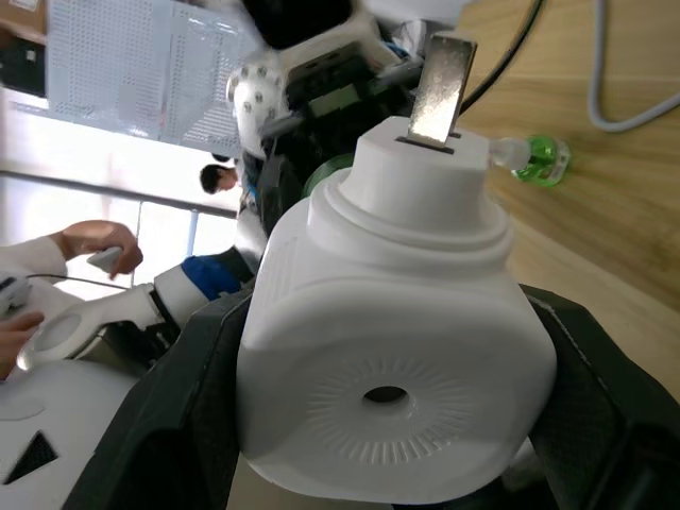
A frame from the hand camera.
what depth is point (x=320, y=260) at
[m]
0.070 meters

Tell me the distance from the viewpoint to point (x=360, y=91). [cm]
16.1 centimeters

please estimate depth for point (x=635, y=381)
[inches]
2.4 inches

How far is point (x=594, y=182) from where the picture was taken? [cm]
34.2 centimeters

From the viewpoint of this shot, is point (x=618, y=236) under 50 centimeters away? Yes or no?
Yes

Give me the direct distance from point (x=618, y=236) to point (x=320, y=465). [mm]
320 millimeters

